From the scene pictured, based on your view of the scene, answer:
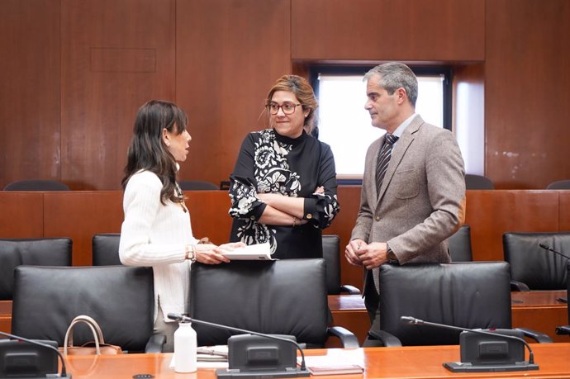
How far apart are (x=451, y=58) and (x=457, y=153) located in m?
4.95

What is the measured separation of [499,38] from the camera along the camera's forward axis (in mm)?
7652

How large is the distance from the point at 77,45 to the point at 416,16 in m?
3.51

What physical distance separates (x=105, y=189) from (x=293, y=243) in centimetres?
473

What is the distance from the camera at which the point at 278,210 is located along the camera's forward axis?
3.14 metres

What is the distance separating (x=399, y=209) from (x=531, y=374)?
3.47 feet

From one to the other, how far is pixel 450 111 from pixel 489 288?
214 inches

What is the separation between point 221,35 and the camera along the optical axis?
7496 millimetres

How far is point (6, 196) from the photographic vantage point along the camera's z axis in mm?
4891

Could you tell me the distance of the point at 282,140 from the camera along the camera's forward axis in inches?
129

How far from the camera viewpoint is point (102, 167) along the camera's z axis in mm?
7516

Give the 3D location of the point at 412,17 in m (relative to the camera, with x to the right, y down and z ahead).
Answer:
(1.32, -1.78, 7.54)

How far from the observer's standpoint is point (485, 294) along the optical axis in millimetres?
2898

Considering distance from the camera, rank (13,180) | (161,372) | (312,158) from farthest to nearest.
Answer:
(13,180)
(312,158)
(161,372)

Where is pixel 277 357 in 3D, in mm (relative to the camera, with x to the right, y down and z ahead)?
(-20, 482, 2088)

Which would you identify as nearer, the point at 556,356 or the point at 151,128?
the point at 556,356

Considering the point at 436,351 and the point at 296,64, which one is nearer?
the point at 436,351

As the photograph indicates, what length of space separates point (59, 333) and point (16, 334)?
0.49 feet

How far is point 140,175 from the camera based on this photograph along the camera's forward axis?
8.95 ft

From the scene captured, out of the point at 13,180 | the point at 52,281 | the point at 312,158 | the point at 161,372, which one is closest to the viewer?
the point at 161,372

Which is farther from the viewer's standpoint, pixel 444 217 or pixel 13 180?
pixel 13 180

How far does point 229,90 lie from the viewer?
7512 millimetres

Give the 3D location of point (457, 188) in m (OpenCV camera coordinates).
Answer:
(0.68, 0.00, 2.87)
